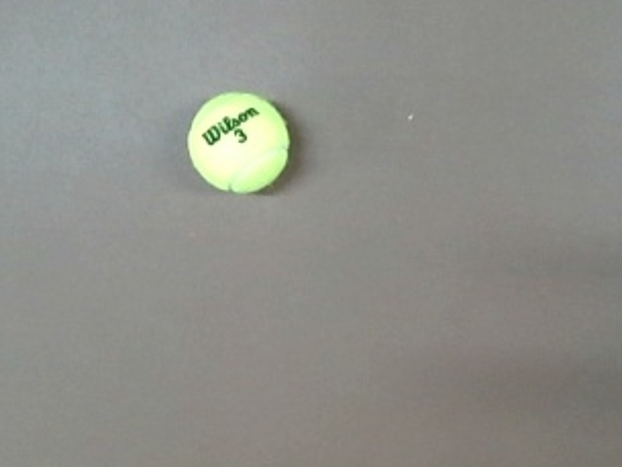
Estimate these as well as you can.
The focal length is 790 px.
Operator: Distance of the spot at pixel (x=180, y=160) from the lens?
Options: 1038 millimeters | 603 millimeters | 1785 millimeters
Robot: 603 millimeters
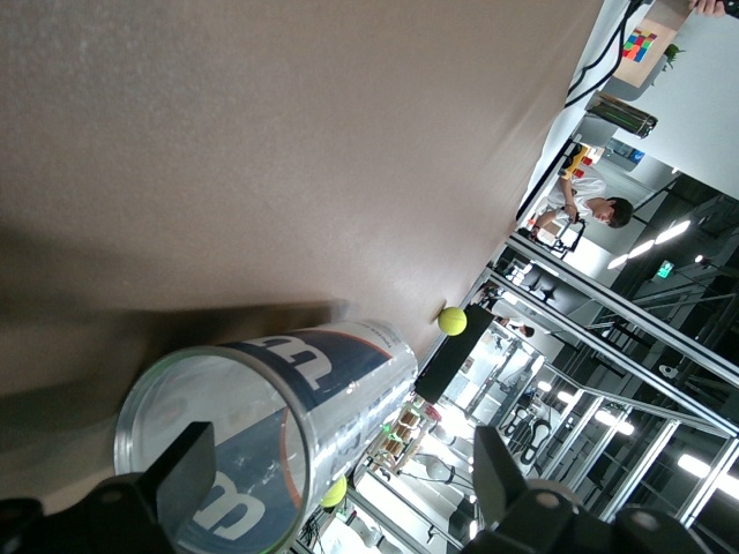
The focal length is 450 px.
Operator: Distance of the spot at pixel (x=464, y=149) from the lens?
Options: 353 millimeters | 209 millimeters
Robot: 353 millimeters
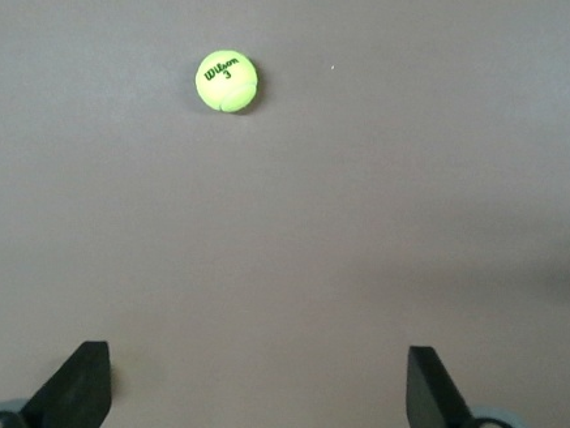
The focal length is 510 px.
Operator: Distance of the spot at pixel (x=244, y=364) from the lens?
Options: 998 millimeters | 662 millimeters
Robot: 662 millimeters
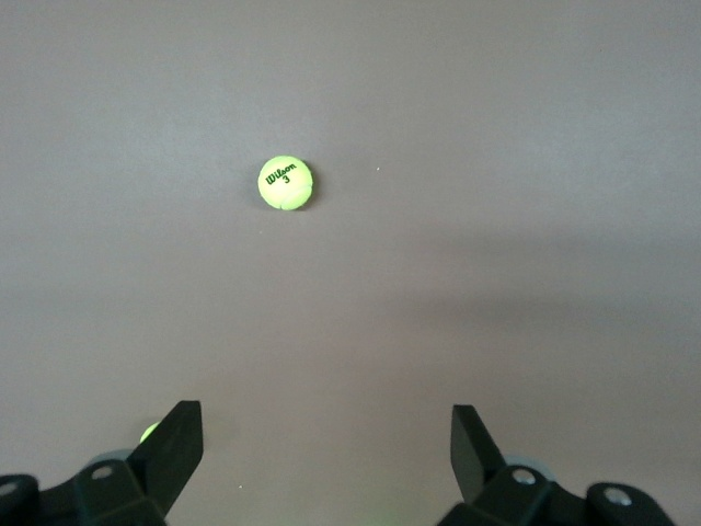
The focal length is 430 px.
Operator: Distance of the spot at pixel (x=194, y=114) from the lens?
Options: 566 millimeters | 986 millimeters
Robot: 566 millimeters
